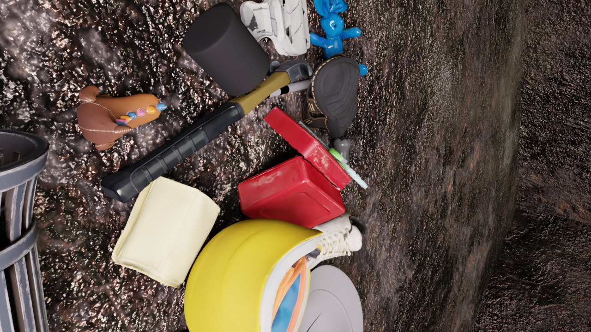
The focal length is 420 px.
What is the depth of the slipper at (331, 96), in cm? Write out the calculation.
Opposite edges: (346, 56), (322, 127)
Physical span parallel to the image plane ≈ 13.2 cm
Span in pixels = √((346 − 322)² + (127 − 56)²) = 75 px
Distance = focal length × physical span / span in pixels = 420 × 13.2 / 75 = 73.9 cm
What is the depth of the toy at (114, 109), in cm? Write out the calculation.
Opposite edges: (77, 108), (165, 107)
Physical span parallel to the image plane ≈ 9.3 cm
Span in pixels = √((165 − 77)² + (108 − 107)²) = 88 px
Distance = focal length × physical span / span in pixels = 420 × 9.3 / 88 = 44.4 cm
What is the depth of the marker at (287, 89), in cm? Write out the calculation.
Opposite edges: (271, 93), (309, 84)
Physical span parallel to the image plane ≈ 6.8 cm
Span in pixels = √((309 − 271)² + (93 − 84)²) = 39 px
Distance = focal length × physical span / span in pixels = 420 × 6.8 / 39 = 73.2 cm
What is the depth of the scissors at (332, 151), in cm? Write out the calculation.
Opposite edges: (300, 121), (366, 188)
Physical span parallel to the image plane ≈ 17.0 cm
Span in pixels = √((366 − 300)² + (188 − 121)²) = 94 px
Distance = focal length × physical span / span in pixels = 420 × 17.0 / 94 = 76.0 cm
